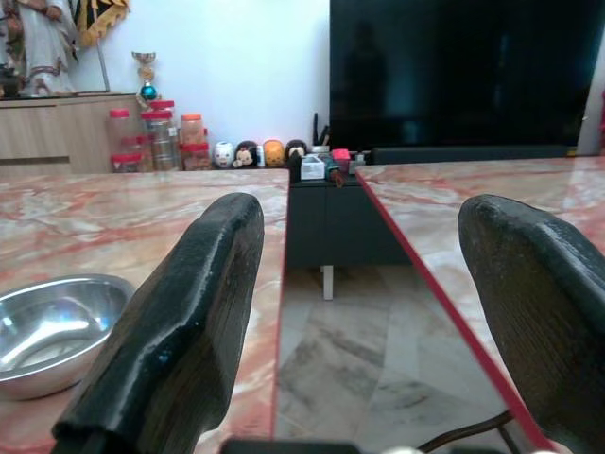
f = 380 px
<question>What's the depth of the spot at pixel 406,183 in this frame in inches? Round it. Format: JSON</question>
<answer>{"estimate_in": 30}</answer>
<question>Tell me: the spot at pixel 503,421 or the spot at pixel 54,15, which is nearer the camera? Format: JSON</question>
<answer>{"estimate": "spot at pixel 503,421"}</answer>
<question>Which has more distance from the camera: the spot at pixel 76,228 or the spot at pixel 96,285? Format: JSON</question>
<answer>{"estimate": "spot at pixel 76,228"}</answer>
<question>How much is the distance from the spot at pixel 500,350 to the spot at pixel 54,15 in inches? Round it. Format: JSON</question>
<answer>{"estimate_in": 72}</answer>
<question>closer one? the spot at pixel 332,157 / the spot at pixel 500,350
Format: JSON</question>
<answer>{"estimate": "spot at pixel 500,350"}</answer>
<question>Could you work out the distance between the spot at pixel 76,228 and the spot at pixel 332,157 in inches? Round it. Format: JSON</question>
<answer>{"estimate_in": 45}</answer>
